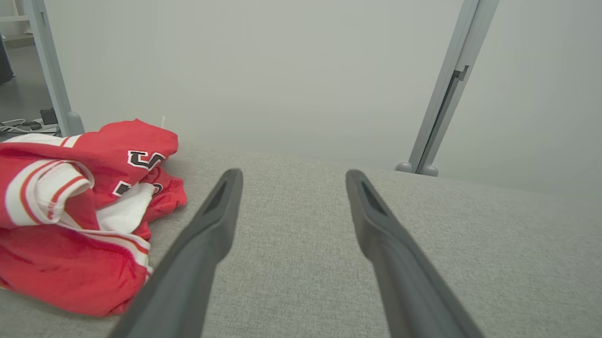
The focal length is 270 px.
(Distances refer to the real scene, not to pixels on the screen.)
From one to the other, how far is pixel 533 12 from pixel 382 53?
30.4 centimetres

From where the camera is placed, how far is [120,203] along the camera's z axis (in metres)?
0.236

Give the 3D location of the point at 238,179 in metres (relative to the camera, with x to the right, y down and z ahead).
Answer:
(-0.022, 0.004, 0.098)

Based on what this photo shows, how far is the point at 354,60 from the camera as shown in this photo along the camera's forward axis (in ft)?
1.974

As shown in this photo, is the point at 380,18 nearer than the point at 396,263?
No

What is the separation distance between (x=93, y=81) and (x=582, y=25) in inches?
45.22

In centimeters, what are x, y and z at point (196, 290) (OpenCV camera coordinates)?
(-2.5, 2.9, 6.6)

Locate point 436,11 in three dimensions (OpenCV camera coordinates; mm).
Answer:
(278, -325, 534)

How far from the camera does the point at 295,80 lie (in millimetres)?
640

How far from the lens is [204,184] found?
1.113ft

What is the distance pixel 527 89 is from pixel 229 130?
72.1 cm

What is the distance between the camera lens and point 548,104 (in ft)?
1.954

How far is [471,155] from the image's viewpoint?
26.90 inches

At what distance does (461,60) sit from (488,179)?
0.332 meters

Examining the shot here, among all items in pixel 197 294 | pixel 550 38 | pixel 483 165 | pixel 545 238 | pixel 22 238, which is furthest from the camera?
pixel 483 165

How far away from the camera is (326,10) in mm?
558

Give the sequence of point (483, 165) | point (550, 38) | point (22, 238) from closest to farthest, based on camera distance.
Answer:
point (22, 238) → point (550, 38) → point (483, 165)

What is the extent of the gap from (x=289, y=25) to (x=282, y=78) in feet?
0.382

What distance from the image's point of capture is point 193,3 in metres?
0.581

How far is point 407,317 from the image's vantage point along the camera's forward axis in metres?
0.059

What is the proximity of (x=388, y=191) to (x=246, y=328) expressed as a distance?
24.7 centimetres

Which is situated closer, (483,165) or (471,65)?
(471,65)

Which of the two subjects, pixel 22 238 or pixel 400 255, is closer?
pixel 400 255
